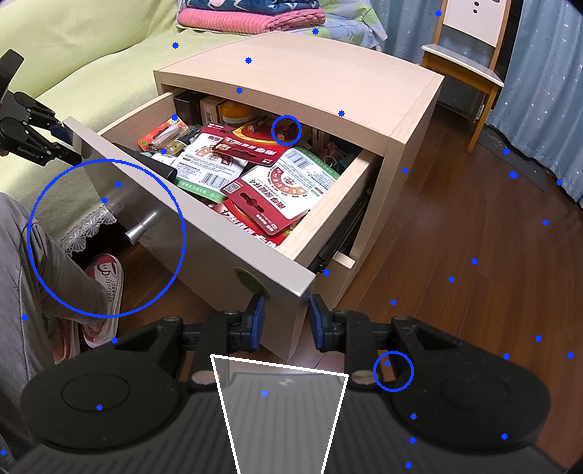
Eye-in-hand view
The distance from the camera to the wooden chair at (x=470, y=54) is 1011 millimeters.
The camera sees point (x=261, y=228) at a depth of 255 millimeters.
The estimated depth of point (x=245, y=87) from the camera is 283 millimeters.
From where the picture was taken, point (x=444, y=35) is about 1008 millimeters away.
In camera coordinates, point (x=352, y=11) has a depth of 1071 millimeters.
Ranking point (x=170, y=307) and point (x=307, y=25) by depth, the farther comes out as point (x=307, y=25).
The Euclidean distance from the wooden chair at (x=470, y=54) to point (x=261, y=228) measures 1601 millimeters.
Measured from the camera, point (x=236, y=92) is 296 millimeters away.
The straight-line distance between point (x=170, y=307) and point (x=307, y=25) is 1110 millimeters.
